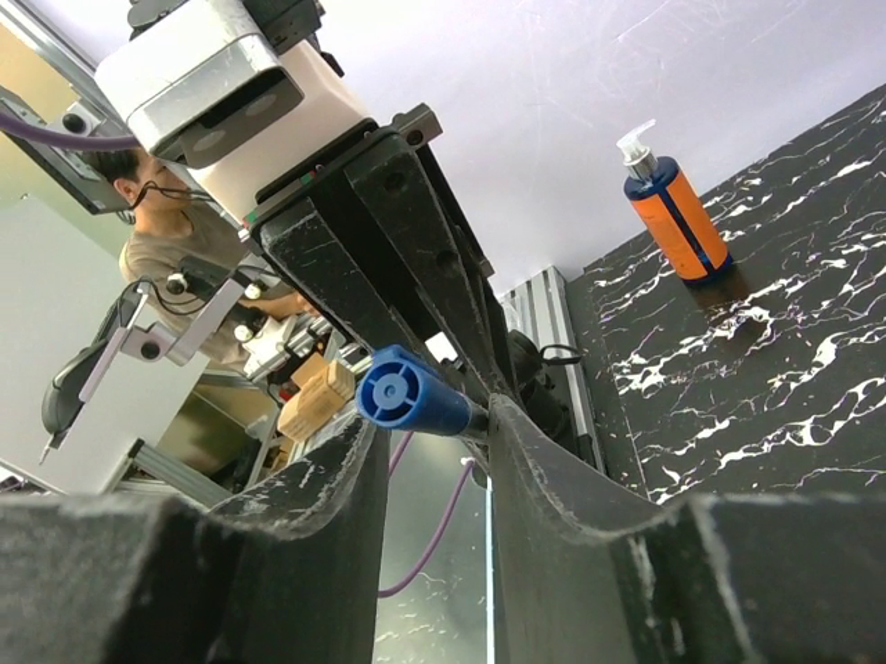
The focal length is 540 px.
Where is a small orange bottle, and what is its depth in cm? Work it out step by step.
Location: (659, 192)
Opposite edges: (644, 221), (694, 192)
Apparent size = √((694 − 644)² + (221 − 192)²) = 58 px
Actual size ≈ 5.4 cm
Depth = focal length × actual size ÷ apparent size = 540 × 5.4 ÷ 58 = 50.3 cm
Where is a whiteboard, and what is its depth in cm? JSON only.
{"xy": [60, 280], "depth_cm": 184.3}
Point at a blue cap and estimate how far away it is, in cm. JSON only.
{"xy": [404, 394], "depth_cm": 8.9}
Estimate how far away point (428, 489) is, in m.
0.667
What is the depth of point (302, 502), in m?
0.078
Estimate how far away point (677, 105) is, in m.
0.662
